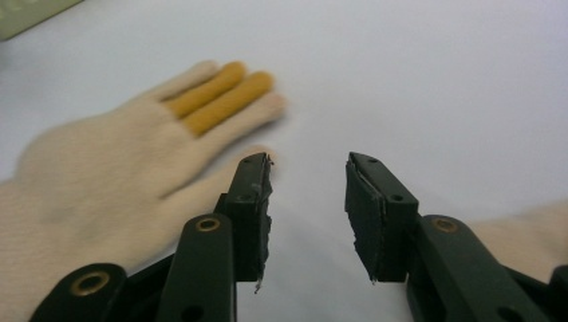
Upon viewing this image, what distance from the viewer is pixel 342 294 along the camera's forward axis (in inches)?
5.00

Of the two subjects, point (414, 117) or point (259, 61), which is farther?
point (259, 61)

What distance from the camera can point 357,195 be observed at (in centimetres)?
9.2

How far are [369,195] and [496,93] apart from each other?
158 millimetres

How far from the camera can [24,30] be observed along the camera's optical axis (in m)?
0.261

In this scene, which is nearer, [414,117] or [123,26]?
[414,117]

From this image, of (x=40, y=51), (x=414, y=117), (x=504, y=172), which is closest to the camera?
(x=504, y=172)

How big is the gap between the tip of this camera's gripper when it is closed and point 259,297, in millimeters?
58

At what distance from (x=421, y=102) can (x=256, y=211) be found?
0.152 m

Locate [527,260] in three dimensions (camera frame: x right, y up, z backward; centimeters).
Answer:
(9.6, -3.9, -11.3)

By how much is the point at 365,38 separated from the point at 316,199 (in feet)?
0.466

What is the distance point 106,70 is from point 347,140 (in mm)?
193

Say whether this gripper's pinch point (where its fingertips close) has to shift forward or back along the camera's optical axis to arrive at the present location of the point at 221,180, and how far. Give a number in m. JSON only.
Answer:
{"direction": "forward", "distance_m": 0.050}

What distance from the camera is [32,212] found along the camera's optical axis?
6.05 inches

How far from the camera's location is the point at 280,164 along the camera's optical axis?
0.166m

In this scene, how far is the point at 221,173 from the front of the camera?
0.165 m

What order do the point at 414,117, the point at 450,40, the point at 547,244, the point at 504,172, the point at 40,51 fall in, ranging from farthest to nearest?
the point at 40,51 → the point at 450,40 → the point at 414,117 → the point at 504,172 → the point at 547,244

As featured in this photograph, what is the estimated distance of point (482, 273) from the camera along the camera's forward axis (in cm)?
5.6

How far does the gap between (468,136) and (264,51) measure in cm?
15.0

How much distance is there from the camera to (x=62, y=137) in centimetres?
17.1

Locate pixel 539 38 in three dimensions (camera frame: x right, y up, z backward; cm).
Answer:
(18.4, 8.9, -20.7)

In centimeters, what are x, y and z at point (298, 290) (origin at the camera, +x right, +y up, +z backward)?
(0.7, -5.7, -12.9)

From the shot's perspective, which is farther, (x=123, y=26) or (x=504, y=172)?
(x=123, y=26)

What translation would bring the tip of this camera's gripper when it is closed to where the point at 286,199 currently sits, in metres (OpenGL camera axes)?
(-0.007, -0.011, -0.041)

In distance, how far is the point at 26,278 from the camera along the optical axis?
13.5 centimetres

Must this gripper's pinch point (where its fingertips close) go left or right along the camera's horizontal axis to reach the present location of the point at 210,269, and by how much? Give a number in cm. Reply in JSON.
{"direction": "left", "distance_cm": 2.3}

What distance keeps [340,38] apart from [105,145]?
0.595 feet
